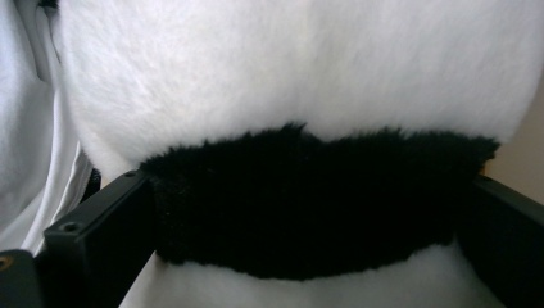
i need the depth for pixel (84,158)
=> 10.0 in
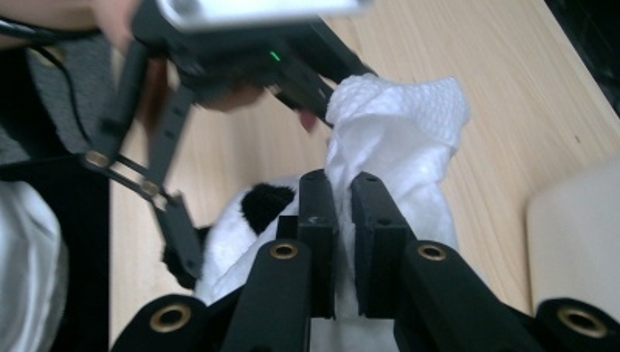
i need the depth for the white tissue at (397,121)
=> 4.1 in
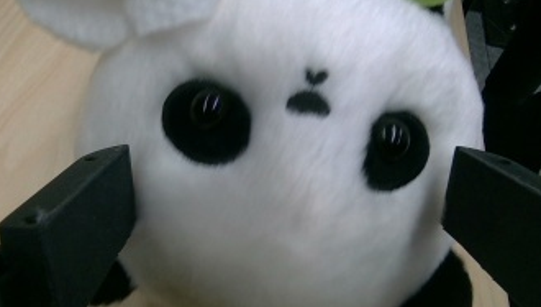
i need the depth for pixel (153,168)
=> 3.4 in
